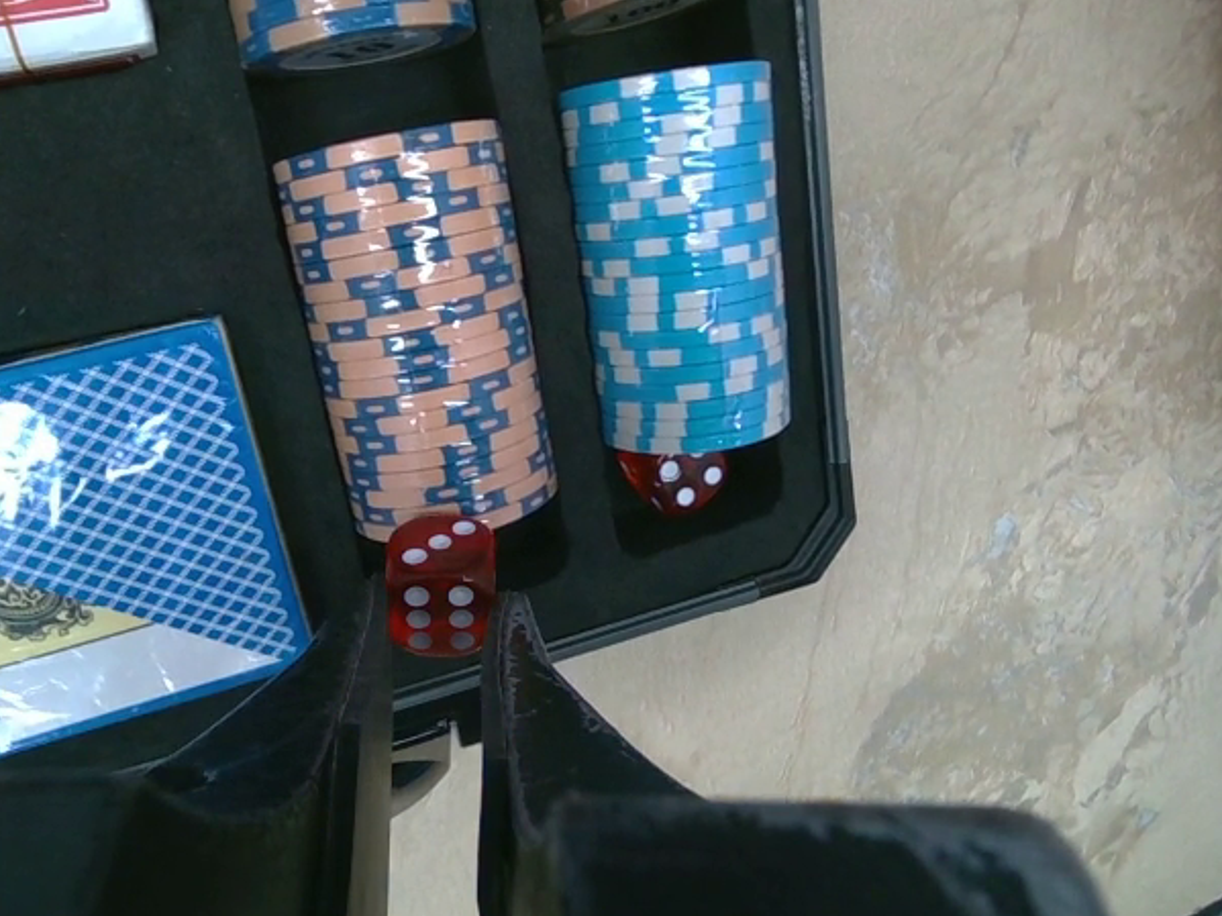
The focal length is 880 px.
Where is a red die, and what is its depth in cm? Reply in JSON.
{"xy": [674, 482], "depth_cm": 18.9}
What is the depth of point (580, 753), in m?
0.079
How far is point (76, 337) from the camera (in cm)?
14.6
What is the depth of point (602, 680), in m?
0.252
